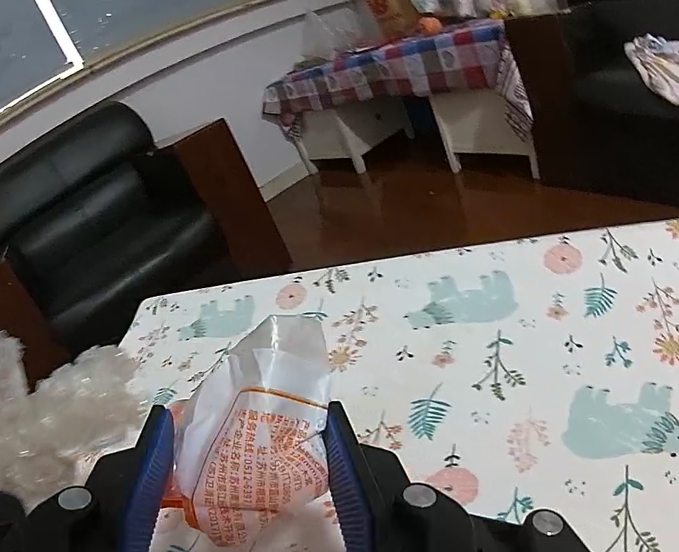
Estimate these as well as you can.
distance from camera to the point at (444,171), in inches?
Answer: 67.0
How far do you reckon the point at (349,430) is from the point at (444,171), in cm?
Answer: 171.6
